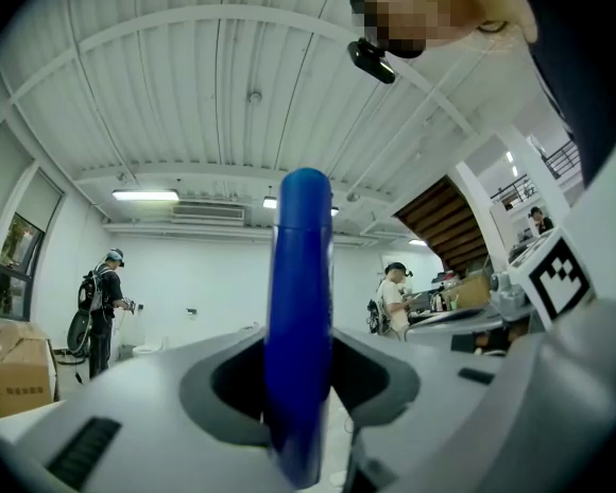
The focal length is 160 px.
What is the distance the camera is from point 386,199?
2.605 metres

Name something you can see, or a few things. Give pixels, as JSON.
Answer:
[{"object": "bottle", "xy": [298, 339]}]

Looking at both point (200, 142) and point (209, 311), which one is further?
point (209, 311)

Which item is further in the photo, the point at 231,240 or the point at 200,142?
the point at 231,240

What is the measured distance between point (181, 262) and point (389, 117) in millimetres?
3946

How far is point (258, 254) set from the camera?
3199 mm

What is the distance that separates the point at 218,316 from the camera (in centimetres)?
250.4

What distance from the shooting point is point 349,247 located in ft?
13.306

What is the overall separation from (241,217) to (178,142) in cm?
147.3

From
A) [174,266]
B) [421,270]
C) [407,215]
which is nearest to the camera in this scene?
[174,266]

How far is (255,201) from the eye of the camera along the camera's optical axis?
8.345 feet

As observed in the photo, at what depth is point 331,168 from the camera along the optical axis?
207.9 centimetres

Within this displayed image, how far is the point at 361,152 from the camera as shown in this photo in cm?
185.2

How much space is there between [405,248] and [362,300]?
234.6cm

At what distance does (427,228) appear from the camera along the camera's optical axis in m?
2.973

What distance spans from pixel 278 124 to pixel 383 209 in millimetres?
2281

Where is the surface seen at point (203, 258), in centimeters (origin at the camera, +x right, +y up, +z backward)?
(-203.3, -23.7, -276.8)

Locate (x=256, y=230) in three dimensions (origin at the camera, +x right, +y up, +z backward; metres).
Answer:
(-0.948, 0.306, -2.858)
